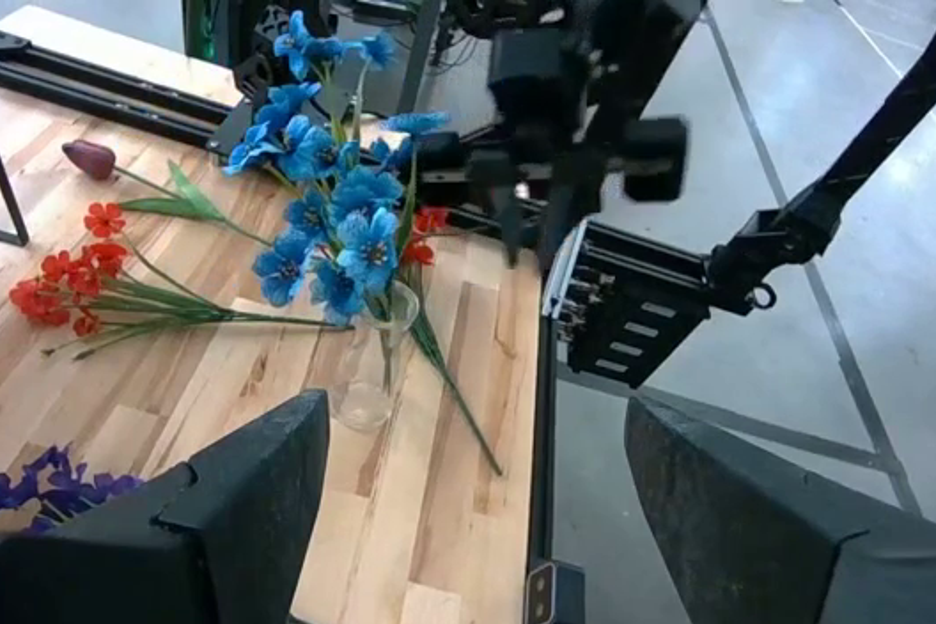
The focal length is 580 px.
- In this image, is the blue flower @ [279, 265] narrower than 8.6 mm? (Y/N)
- N
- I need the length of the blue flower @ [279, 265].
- 3.2 cm
